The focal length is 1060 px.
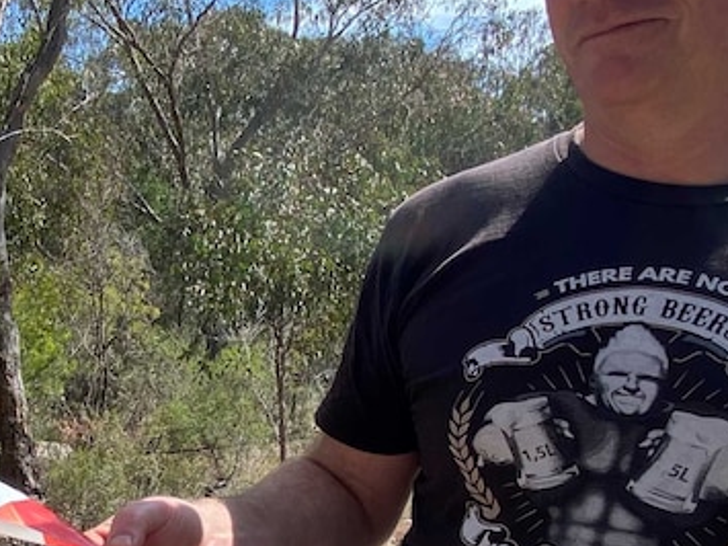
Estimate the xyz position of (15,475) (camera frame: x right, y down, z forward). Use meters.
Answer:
(-2.40, 1.40, 7.06)

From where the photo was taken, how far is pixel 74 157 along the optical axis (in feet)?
33.5

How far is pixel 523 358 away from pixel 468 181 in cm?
33

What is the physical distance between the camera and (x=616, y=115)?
4.64 feet

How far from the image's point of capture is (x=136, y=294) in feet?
32.2

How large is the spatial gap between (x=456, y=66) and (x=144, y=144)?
24.3 ft

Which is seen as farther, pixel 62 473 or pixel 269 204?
pixel 269 204

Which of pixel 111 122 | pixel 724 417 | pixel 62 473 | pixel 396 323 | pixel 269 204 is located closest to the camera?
pixel 724 417

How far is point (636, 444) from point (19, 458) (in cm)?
644

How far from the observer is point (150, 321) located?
10372 mm

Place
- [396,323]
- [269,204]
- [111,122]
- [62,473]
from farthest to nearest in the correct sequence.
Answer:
[111,122]
[269,204]
[62,473]
[396,323]

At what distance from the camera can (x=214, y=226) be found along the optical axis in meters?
8.67

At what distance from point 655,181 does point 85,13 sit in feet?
47.6

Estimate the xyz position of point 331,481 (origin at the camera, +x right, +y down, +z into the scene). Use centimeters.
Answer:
(-5, 32, 164)

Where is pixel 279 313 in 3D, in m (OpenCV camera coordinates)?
(-0.69, 0.33, 8.67)

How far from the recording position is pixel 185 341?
11.4m

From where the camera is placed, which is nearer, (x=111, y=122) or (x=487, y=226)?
(x=487, y=226)

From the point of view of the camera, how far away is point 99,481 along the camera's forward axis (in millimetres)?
7209

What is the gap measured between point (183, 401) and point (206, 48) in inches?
389

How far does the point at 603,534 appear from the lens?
130 centimetres

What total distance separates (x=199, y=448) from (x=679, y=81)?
319 inches

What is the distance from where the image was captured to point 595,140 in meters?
1.49

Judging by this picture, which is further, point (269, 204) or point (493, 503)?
point (269, 204)
